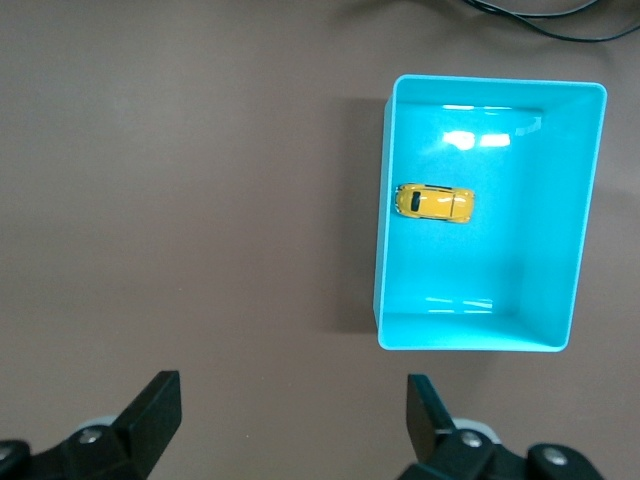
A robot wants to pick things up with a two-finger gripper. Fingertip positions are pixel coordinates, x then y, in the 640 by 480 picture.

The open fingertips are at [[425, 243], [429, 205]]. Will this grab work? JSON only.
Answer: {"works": false, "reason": "finger_hits_object"}

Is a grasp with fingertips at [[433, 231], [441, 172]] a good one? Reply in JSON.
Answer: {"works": true}

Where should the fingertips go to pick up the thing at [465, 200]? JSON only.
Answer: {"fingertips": [[428, 223], [435, 178]]}

